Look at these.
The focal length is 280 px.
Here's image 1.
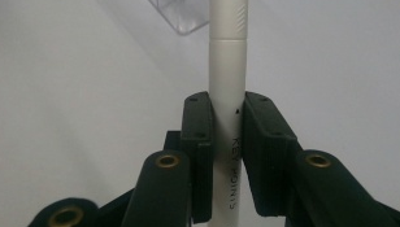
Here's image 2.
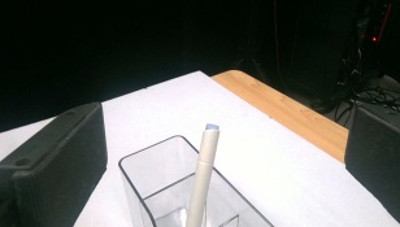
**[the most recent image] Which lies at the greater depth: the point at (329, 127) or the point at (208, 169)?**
The point at (329, 127).

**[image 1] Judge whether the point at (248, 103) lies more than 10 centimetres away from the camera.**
No.

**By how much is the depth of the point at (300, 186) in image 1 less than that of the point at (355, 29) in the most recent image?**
159 centimetres.

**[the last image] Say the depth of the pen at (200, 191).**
About 22 centimetres.

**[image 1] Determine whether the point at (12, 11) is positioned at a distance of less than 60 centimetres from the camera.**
Yes.

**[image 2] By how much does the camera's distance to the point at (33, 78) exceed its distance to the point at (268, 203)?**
About 46 centimetres.

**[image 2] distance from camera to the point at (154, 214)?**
About 22 centimetres.

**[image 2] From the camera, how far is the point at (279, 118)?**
About 49 centimetres.

